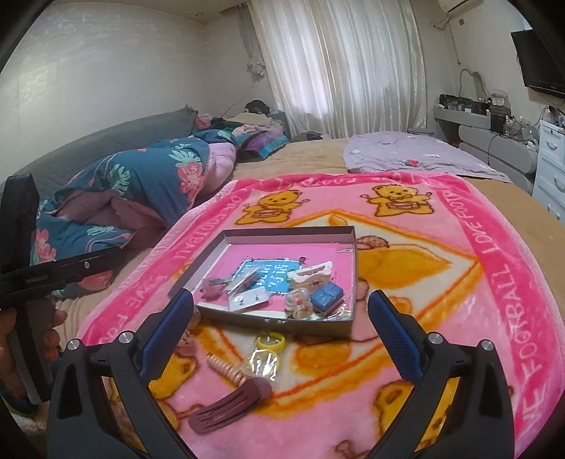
Who's closer to the camera, the point at (324, 401) or the point at (255, 107)? Use a full sentence. Measured from the camera, the closer of the point at (324, 401) and the point at (255, 107) is the point at (324, 401).
Who's closer to the camera, the point at (396, 357) or the point at (320, 84)? Use a full sentence. Measured from the camera, the closer of the point at (396, 357) and the point at (320, 84) is the point at (396, 357).
Who's closer to the camera, the point at (285, 320) or the point at (268, 48)? Use a full sentence. Measured from the camera, the closer of the point at (285, 320) and the point at (268, 48) is the point at (285, 320).
quick q: the point at (266, 108) under 3.5 m from the cam? yes
what's the real distance the point at (268, 48) to the point at (266, 108)
Use a full sentence. The direct distance between the point at (268, 48) and the point at (266, 108) works out to 0.88 m.
What's the length of the vector from the point at (320, 84) to the point at (255, 107)? Use a full sentence. The distance separating the point at (320, 84) and the point at (255, 107) is roughly 0.88 m.
